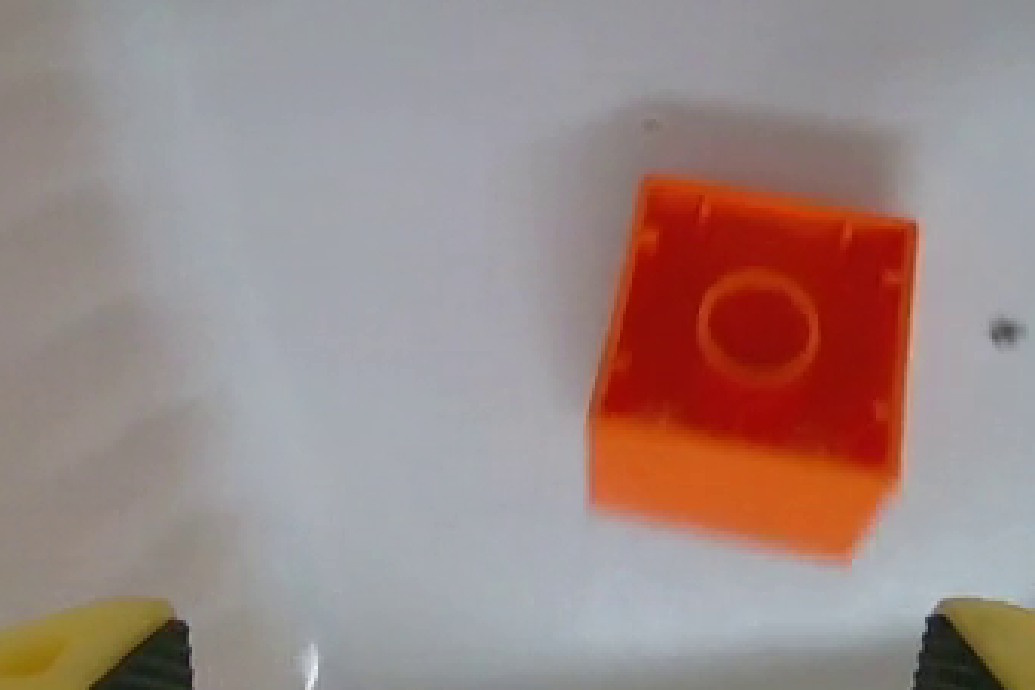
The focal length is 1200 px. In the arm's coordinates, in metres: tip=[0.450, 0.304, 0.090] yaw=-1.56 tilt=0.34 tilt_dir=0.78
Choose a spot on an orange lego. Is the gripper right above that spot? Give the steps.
Orange lego: pixel (755, 355)
Going straight down, the gripper lands at: (633, 458)
Offset right in the image ≈ 0.012 m
Offset up in the image ≈ 0.010 m
Image right, in the arm's axes = (cos(yaw), sin(yaw)) = (cos(-1.56), sin(-1.56)) = (0.011, -1.000)
Image up, in the arm's axes = (-sin(yaw), cos(yaw)) = (1.000, 0.011)
Move = offset right × image right + offset up × image up = 0.012 × (0.011, -1.000) + 0.010 × (1.000, 0.011) = (0.010, -0.012) m
New position = tip + move = (0.450, 0.304) + (0.010, -0.012) = (0.460, 0.292) m
Length of the move = √(0.010² + (-0.012)²) = 0.016 m
Lined up (within 0.02 m)? 0.016 < 0.02, so yes
